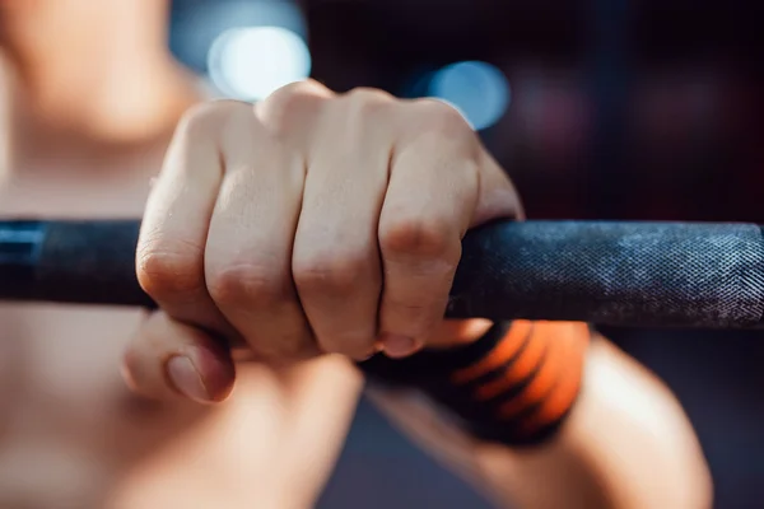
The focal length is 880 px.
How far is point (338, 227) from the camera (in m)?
0.199
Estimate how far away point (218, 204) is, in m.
0.209
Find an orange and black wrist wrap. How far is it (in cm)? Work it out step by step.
Location: (501, 379)
Endpoints: (373, 379), (582, 372)
Apparent size = sqrt((582 - 373)**2 + (379 - 372)**2) = 209 px
Real size ~ 7.0 cm
Depth = focal length * real size / apparent size = 880 * 7.0 / 209 = 29.5 cm
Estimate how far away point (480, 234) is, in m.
0.215
